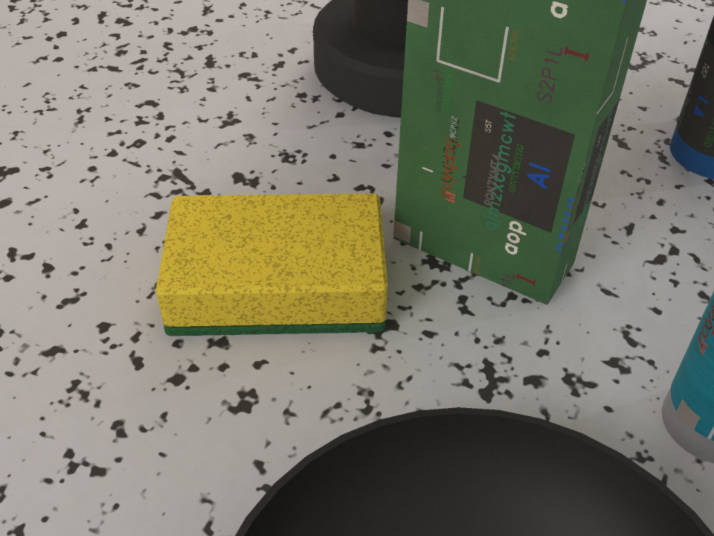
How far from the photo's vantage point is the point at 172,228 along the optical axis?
421mm

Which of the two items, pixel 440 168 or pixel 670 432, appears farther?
pixel 440 168

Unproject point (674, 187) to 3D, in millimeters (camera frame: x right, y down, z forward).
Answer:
(188, -48, 501)

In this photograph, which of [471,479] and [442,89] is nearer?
[471,479]

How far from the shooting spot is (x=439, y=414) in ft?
1.08

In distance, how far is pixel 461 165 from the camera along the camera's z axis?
0.41m

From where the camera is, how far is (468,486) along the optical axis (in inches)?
13.26

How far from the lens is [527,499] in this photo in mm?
334

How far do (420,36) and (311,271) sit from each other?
0.12 meters

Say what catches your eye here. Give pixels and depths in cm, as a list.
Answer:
- sponge (273, 265): 40.4 cm

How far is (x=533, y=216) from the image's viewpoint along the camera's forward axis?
0.40 meters

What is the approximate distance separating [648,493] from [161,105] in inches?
15.16

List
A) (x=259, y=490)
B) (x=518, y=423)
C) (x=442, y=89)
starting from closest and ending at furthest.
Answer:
(x=518, y=423) → (x=259, y=490) → (x=442, y=89)

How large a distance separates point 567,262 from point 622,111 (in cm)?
17.0

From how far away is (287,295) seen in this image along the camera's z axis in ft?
1.30

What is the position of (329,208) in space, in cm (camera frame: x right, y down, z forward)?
(-1.4, -3.1, 43.4)

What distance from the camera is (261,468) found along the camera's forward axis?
0.36 metres

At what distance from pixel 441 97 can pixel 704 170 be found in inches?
8.14
